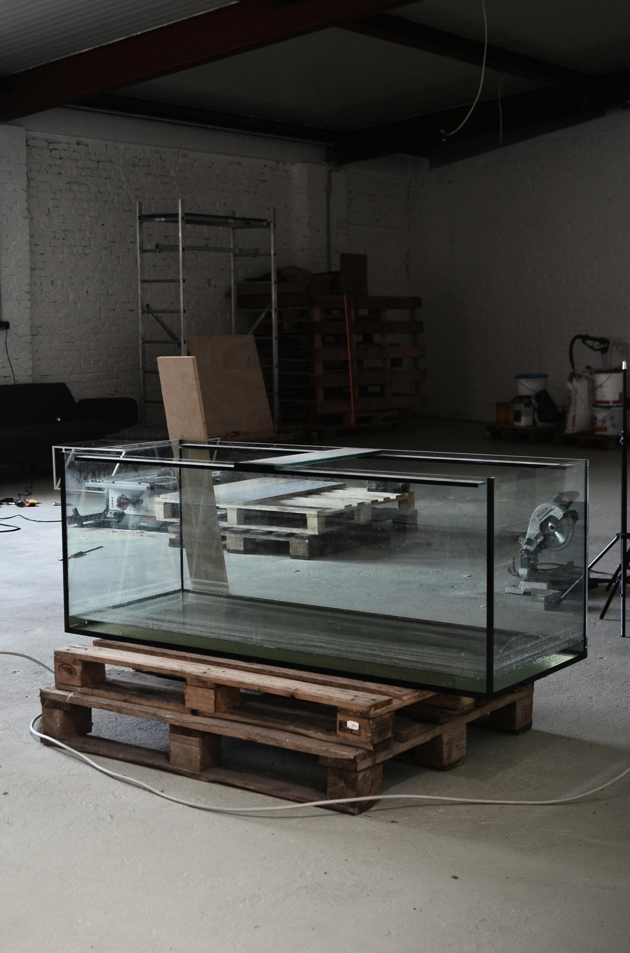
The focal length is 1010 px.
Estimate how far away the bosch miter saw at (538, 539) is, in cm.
319.1
